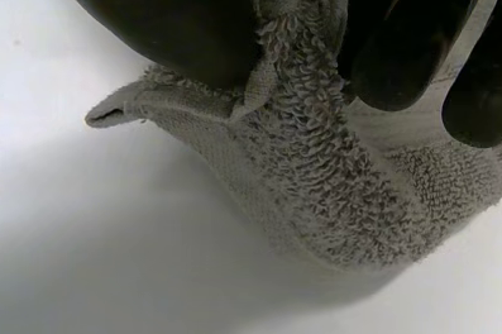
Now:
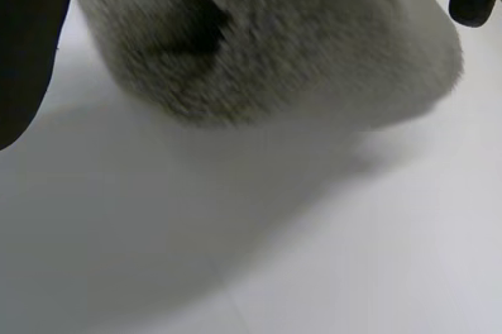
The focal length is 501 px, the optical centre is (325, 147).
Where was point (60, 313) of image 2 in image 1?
[181, 245]
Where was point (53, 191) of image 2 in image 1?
[172, 167]
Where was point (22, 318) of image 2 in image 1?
[159, 247]
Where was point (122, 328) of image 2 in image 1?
[221, 258]
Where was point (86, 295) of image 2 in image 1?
[197, 235]
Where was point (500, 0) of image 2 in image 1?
out of view
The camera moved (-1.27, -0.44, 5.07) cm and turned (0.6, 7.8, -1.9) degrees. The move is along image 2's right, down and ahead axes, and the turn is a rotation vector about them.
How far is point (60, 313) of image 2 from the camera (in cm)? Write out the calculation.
In image 1: (181, 245)
Lens distortion: small
With the camera's turn undone = (181, 245) rotated by (-0.6, -7.8, 1.9) degrees = (100, 249)
Shift in y = 249 − 313 = -64 px
Pixels from centre = 249 − 147 = 102 px
Depth = (focal length × move down − pixels from centre × move ahead) ÷ shift = (501 × (-0.44) − 102 × 5.07) ÷ (-64) = (-220.44 − 517.14) ÷ (-64) = -737.58 ÷ (-64) = 11.5 cm
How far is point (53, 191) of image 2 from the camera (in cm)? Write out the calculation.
In image 1: (172, 167)
Lens distortion: small
With the camera's turn undone = (172, 167) rotated by (-0.6, -7.8, 1.9) degrees = (93, 167)
Shift in x = 93 − 53 = 40 px
Pixels from centre = 93 − 325 = -232 px
Depth = (focal length × move right − pixels from centre × move ahead) ÷ shift = (501 × (-1.27) − (-232) × 5.07) ÷ 40 = (-636.27 − (-1176.24)) ÷ 40 = 539.97 ÷ 40 = 13.5 cm
